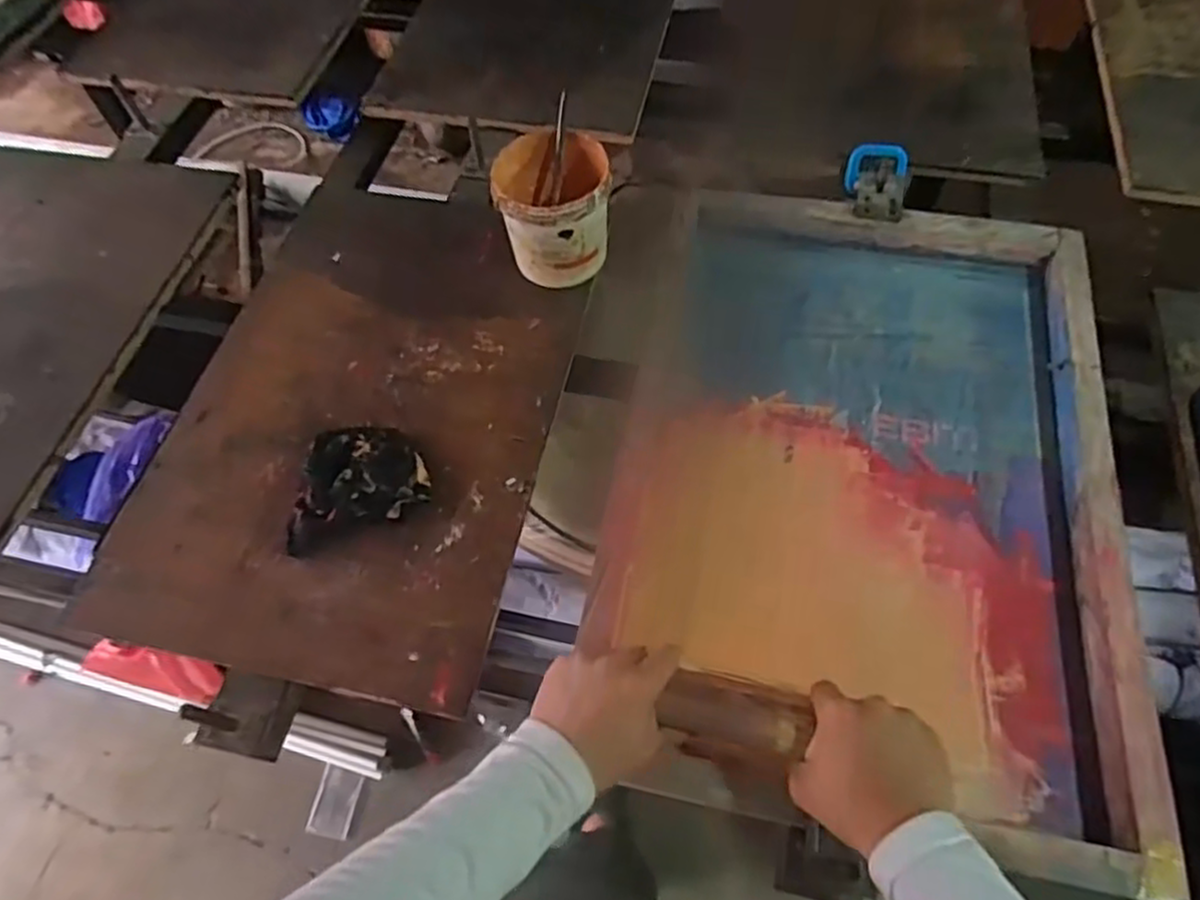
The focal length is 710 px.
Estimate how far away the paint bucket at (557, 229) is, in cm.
80.7
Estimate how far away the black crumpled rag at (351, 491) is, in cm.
69.5
